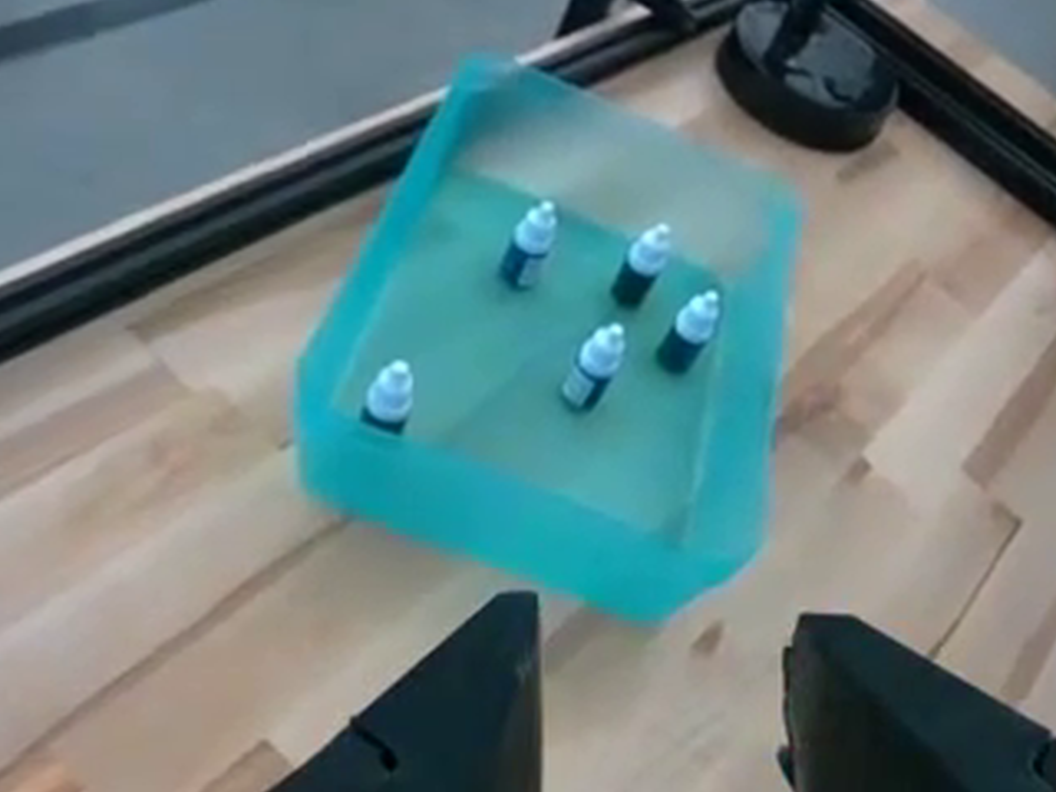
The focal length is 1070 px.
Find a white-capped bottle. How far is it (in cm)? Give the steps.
Location: (595, 367)
Edges: (575, 408), (616, 326)
Apparent size = √((616 − 575)² + (408 − 326)²) = 92 px
Real size ≈ 3.9 cm
Depth = focal length × real size ÷ apparent size = 1070 × 3.9 ÷ 92 = 45.4 cm
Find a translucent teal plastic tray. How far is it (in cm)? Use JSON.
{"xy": [552, 519], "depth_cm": 38.4}
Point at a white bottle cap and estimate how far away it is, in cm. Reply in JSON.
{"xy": [391, 394], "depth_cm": 41.1}
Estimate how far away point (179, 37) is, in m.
1.66
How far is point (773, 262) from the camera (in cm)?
50.9
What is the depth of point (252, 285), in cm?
44.0
